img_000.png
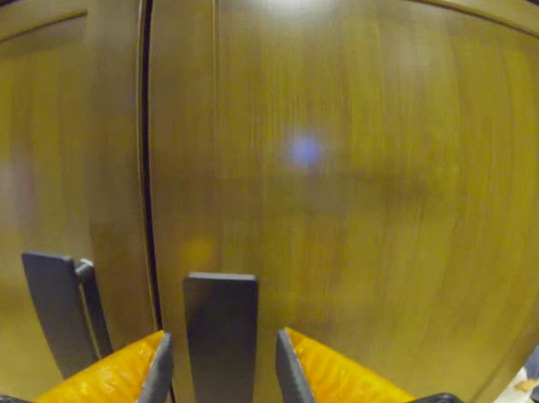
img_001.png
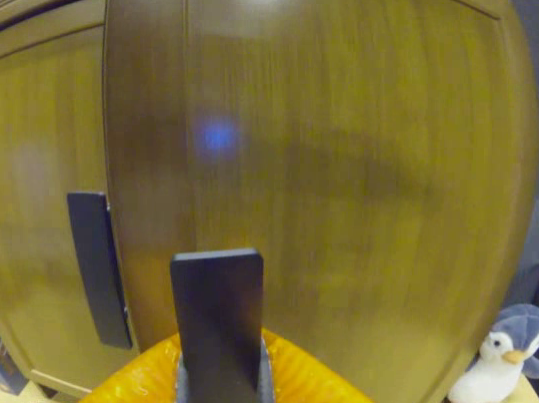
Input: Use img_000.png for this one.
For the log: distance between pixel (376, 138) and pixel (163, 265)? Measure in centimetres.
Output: 11.9 cm
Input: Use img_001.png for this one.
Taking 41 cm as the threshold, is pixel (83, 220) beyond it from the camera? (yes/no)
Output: no
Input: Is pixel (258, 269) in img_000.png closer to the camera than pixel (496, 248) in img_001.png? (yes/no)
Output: yes
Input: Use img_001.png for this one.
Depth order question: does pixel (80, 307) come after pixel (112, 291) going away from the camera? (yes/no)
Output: yes
